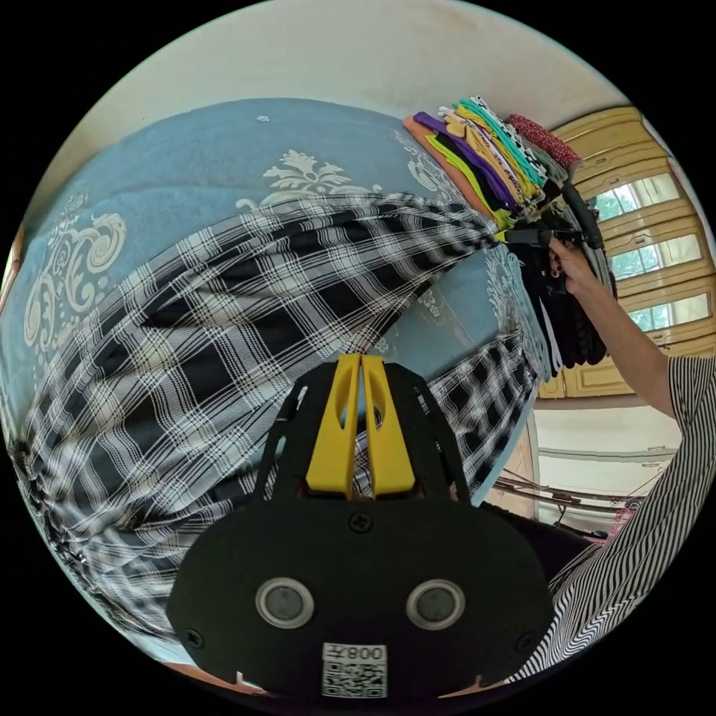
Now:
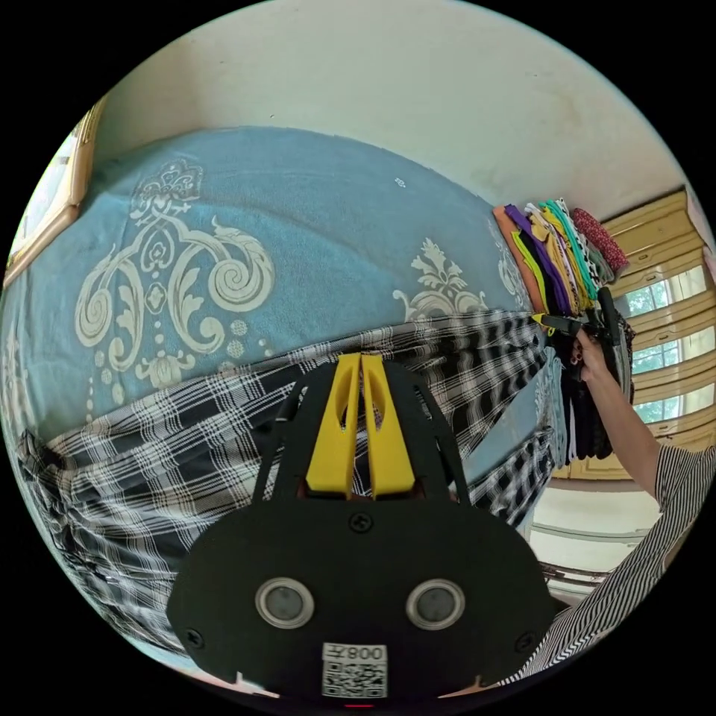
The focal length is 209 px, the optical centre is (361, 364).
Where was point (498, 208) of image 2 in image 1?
[407, 119]
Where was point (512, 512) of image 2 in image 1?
[487, 435]
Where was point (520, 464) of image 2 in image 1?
[482, 374]
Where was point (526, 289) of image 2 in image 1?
[456, 188]
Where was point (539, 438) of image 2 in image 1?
[505, 343]
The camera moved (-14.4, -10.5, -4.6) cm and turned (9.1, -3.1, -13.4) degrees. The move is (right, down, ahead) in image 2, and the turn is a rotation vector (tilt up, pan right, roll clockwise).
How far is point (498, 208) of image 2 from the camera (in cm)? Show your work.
Match in image 1: (407, 119)
Lens distortion: too large to triangulate
Depth ≈ 51.7 cm
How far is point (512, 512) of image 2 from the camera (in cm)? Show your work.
Match in image 1: (487, 435)
Lens distortion: too large to triangulate
Depth ≈ 33.5 cm
